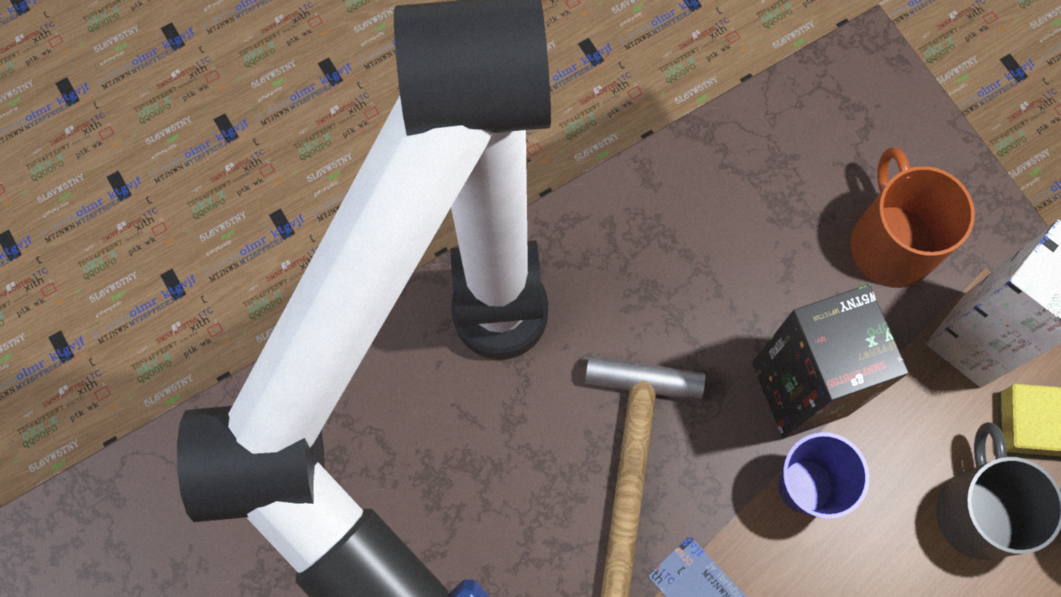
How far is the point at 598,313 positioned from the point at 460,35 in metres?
0.590

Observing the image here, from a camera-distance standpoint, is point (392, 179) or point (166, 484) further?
point (166, 484)

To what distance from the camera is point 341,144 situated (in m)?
1.996

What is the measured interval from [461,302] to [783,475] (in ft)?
1.044

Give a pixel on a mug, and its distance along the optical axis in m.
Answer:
(915, 220), 1.188 m

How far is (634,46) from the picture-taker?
2042 millimetres

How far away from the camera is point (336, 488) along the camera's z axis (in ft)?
2.443

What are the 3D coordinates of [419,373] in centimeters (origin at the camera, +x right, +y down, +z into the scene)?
(-10.6, 7.1, 115.3)

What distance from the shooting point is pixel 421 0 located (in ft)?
6.782

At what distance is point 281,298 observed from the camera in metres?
1.925

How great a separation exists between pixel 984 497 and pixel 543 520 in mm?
408

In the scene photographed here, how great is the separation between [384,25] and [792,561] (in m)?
1.281

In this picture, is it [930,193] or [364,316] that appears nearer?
[364,316]

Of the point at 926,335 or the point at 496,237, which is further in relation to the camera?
the point at 926,335

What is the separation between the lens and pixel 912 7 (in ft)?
6.759

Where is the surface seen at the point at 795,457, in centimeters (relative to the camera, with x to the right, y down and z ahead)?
(24.1, 14.5, 109.8)

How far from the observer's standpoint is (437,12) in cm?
61.4

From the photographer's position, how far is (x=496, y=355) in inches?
44.73
